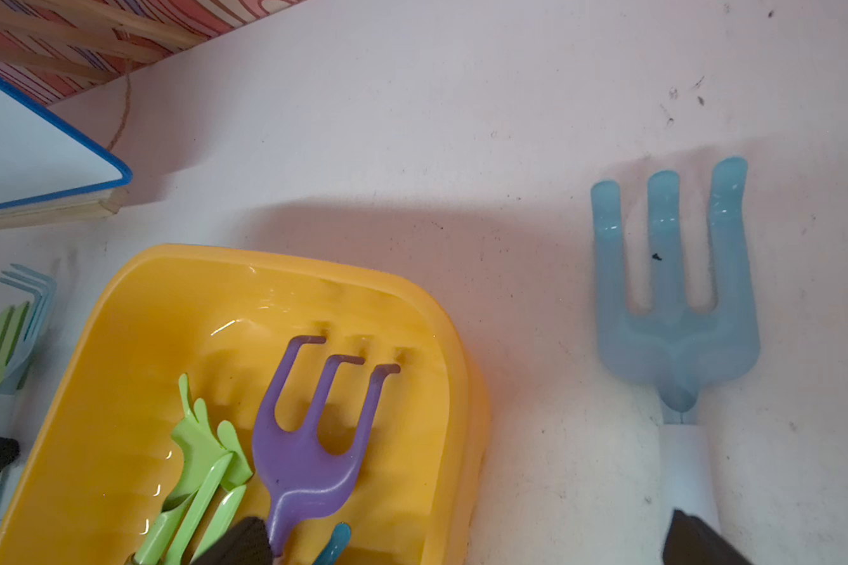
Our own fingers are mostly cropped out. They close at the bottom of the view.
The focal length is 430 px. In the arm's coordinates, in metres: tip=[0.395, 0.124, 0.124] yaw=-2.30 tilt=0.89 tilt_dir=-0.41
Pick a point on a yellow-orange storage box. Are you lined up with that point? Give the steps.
Yellow-orange storage box: at (162, 327)
Where the gripper would land if it went straight down: (565, 506)
Offset right in the image ≈ -0.247 m
Offset up in the image ≈ 0.092 m
Image right, in the arm's axes = (cos(yaw), sin(yaw)) = (cos(-2.30), sin(-2.30)) = (-0.666, -0.746)
Image up, in the arm's axes = (-sin(yaw), cos(yaw)) = (0.746, -0.666)
Move = offset right * image right + offset up * image up = -0.247 * (-0.666, -0.746) + 0.092 * (0.746, -0.666) = (0.233, 0.123) m
Target = tip + move = (0.395, 0.124) + (0.233, 0.123) = (0.628, 0.247) m
Distance to move = sqrt(0.233^2 + 0.123^2) = 0.263 m
Lined up (within 0.02 m)? 0.263 >= 0.02, so no
